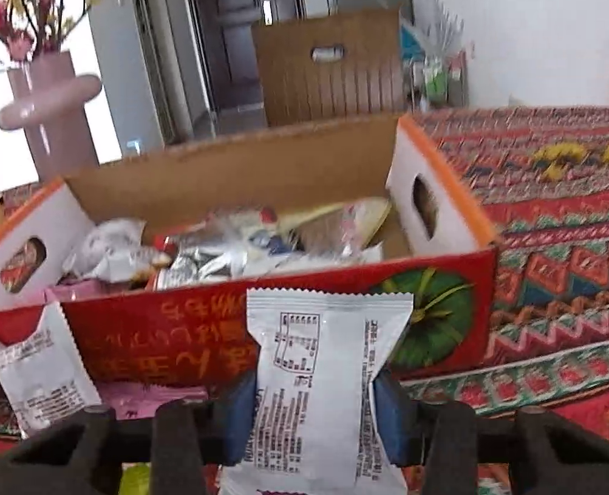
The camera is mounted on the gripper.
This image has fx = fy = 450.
Question: Along the viewing direction, how far away is the spot at [413, 348], in mm? Roughly is fine. Return JSON.
Answer: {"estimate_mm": 198}

Question: Need depth of the spot at [314, 84] from the camera. (in mm) Roughly is fine. Return JSON.
Answer: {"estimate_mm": 1142}

Question: need distance the spot at [314, 84] to the spot at [550, 474]
(in mm) Roughly is fine. Return JSON.
Answer: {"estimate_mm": 1180}

Question: What distance separates the spot at [204, 378] from the camera, in mm? Roughly is fine. Return JSON.
Answer: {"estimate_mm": 208}

Question: How far from the spot at [204, 378] is the spot at [413, 348], in mm? Roughly is fine. Return JSON.
Answer: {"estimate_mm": 100}

Question: If you measured straight from the spot at [69, 337] to the spot at [161, 140] with a ruler, what would you get, in mm? Roughly is fine. Return JSON.
Answer: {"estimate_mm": 3492}

Question: what depth is the spot at [69, 337] at
(in mm) Roughly is fine. Return JSON.
Answer: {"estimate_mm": 179}

